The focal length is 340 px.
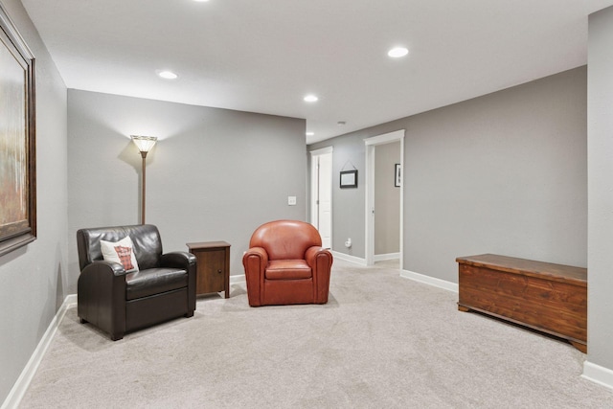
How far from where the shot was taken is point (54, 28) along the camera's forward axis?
2.44 meters

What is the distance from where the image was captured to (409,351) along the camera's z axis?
2.58m

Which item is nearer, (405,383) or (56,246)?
(405,383)

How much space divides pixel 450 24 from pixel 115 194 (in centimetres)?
376

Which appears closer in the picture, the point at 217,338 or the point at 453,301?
the point at 217,338

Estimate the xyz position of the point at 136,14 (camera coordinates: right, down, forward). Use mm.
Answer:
(-1121, -1250, 2252)

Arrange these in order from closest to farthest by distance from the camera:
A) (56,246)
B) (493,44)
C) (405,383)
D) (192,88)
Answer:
(405,383)
(493,44)
(56,246)
(192,88)

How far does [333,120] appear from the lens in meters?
5.20

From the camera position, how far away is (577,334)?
2.65 meters

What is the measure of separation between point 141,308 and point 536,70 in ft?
13.6

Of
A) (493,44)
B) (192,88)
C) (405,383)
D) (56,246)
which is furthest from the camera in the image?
(192,88)

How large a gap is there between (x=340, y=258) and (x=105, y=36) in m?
5.02

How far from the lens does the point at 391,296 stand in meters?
4.03

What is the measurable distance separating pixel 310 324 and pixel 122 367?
1526mm

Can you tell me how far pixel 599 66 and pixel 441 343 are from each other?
222 centimetres

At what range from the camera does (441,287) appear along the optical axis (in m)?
4.41

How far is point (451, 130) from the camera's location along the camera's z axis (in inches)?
171

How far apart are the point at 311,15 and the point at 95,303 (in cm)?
285

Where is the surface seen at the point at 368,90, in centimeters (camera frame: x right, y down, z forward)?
(68, -126, 376)

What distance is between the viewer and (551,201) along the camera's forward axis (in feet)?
10.8

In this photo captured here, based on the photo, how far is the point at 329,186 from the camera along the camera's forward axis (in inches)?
282

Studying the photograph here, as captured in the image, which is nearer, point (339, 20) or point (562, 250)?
point (339, 20)

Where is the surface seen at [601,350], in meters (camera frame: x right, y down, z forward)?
(1.89, 0.94, 2.20)
